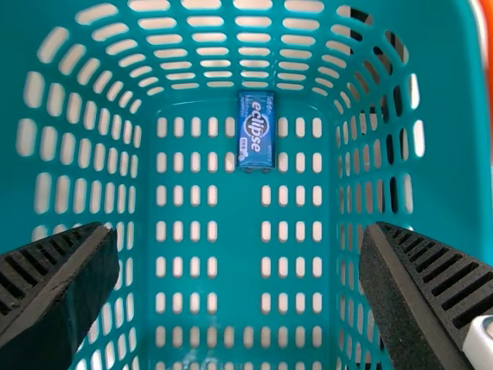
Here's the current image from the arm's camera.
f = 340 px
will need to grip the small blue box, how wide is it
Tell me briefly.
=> The real width of the small blue box is roughly 1.4 inches.
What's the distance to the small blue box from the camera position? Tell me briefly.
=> The camera sees the small blue box at a depth of 13.2 inches.
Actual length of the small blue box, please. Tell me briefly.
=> The physical length of the small blue box comes to roughly 3.0 inches.
